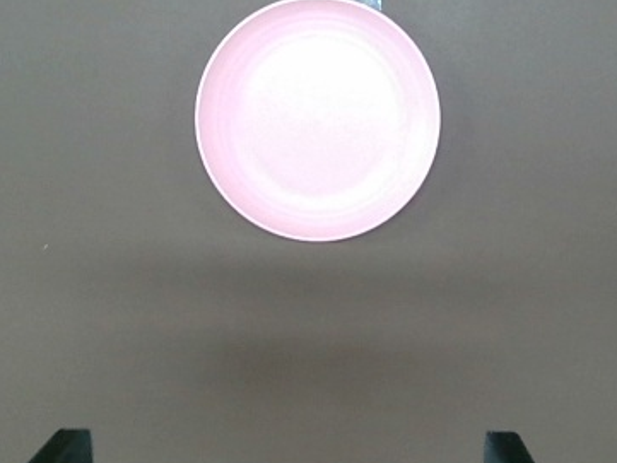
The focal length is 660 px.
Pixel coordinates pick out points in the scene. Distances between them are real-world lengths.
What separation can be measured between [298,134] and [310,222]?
7.5 centimetres

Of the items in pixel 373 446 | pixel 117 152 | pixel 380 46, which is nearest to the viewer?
pixel 380 46

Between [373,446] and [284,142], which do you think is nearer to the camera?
[284,142]

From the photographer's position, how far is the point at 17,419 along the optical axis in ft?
2.03

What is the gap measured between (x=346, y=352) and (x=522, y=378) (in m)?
0.16

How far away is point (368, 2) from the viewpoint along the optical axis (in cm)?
53.5

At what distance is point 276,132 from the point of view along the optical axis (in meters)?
0.55

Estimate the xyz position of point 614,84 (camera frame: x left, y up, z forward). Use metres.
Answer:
(-0.256, 0.123, 0.538)

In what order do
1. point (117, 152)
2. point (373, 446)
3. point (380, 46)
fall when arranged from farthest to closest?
point (373, 446) → point (117, 152) → point (380, 46)

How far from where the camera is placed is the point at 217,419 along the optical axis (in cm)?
61.1

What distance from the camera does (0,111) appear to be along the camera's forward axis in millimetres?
567

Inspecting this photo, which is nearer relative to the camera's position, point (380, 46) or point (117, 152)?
point (380, 46)

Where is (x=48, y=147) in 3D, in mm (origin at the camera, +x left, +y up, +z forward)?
(222, 72, 571)

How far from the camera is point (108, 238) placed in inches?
22.99

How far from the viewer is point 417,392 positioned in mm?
596

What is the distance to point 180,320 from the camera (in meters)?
0.59

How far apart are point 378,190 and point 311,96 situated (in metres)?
0.10

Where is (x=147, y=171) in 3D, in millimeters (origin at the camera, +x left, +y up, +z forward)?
(137, 52, 571)

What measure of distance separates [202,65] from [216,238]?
5.81 inches

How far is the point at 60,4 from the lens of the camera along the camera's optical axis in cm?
54.8

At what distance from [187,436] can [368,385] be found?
171 millimetres

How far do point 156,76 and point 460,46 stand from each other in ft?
0.84
